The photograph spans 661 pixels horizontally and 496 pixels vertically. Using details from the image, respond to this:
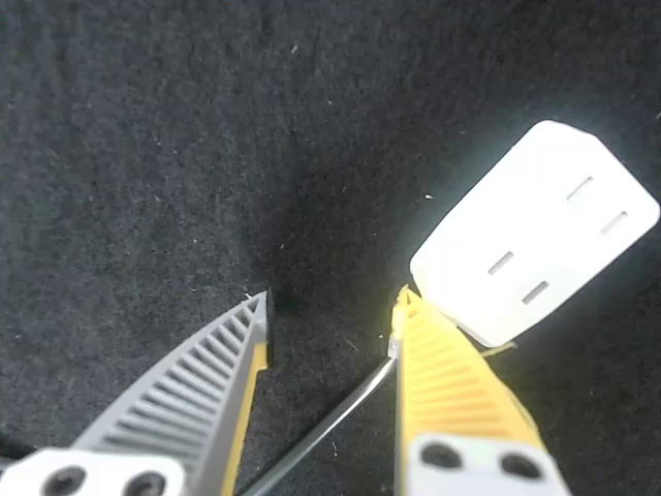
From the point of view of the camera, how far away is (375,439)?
14.7 centimetres

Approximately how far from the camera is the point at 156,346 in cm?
13.3

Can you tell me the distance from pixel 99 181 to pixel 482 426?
101mm

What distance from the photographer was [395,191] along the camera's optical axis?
122mm

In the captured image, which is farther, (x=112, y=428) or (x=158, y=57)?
(x=158, y=57)

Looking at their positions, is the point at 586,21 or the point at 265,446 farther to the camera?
the point at 265,446

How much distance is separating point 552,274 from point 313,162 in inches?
2.42

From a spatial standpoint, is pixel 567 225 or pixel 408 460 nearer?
pixel 408 460

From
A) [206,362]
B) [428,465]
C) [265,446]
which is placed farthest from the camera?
[265,446]

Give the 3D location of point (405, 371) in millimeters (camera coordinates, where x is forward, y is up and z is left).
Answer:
(94, -26, -17)

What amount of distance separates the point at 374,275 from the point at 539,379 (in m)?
0.06

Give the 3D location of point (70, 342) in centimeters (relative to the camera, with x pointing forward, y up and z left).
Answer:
(13.2, -2.8, 6.9)

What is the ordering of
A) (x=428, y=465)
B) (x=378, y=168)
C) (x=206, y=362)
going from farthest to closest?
(x=378, y=168)
(x=206, y=362)
(x=428, y=465)

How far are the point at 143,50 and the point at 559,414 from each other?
0.510ft

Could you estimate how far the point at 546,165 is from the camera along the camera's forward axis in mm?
98

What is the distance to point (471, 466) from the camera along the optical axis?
7.0cm

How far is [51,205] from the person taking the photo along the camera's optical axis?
11.9 cm

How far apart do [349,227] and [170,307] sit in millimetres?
54

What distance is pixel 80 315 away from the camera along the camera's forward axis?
12.9 cm

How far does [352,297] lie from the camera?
0.430 ft

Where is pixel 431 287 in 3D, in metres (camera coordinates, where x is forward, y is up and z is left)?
(0.118, -0.012, -0.028)

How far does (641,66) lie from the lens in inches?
4.52

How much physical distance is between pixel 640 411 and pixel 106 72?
18.0 centimetres
